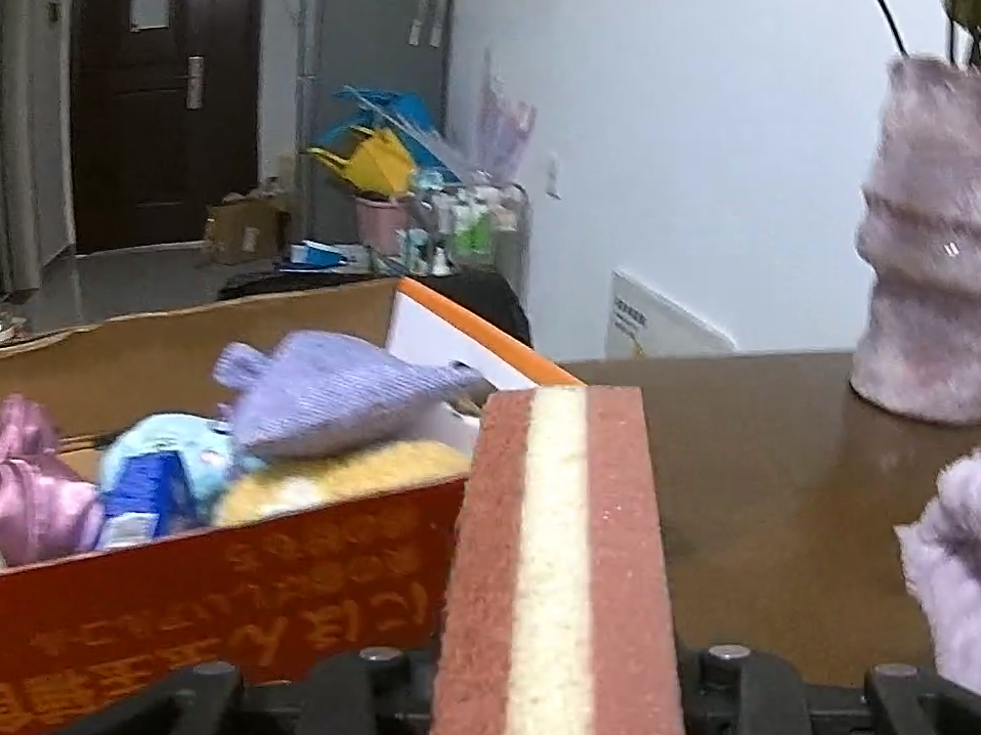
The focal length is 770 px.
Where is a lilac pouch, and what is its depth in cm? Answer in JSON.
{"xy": [336, 401], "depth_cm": 25.4}
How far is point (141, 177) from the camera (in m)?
3.818
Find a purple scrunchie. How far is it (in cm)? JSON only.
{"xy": [13, 478], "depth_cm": 21.9}
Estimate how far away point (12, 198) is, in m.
2.888
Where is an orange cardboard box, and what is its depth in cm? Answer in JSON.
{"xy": [99, 629], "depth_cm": 18.1}
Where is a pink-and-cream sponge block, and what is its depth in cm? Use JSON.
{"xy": [555, 599], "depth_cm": 10.5}
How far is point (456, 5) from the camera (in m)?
2.464
